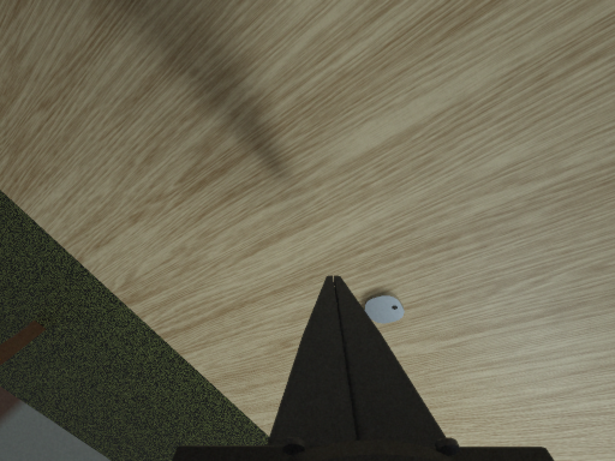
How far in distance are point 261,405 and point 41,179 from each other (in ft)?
0.95

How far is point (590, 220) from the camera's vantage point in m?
0.15

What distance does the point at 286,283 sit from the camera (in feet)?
0.70

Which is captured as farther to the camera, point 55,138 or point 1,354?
point 1,354

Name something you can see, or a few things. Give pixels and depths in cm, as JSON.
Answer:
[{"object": "key", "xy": [383, 307], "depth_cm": 20.0}]

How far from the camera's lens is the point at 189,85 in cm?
15.5

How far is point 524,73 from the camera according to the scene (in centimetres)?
12.3

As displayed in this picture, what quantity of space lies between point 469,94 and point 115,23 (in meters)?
0.18

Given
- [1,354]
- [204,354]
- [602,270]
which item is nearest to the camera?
[602,270]

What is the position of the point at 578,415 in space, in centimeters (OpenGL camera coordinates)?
(21.2, -14.5, -21.9)

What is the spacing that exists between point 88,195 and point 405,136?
0.737 ft

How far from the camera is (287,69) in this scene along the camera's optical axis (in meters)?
0.14

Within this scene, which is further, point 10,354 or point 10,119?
point 10,354

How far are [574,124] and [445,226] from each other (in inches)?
2.84

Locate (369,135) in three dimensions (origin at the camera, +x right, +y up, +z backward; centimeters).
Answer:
(3.3, 5.1, -14.9)

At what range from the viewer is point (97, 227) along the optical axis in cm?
22.3

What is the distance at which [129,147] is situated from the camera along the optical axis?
18.2 centimetres

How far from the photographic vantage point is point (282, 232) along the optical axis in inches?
7.48
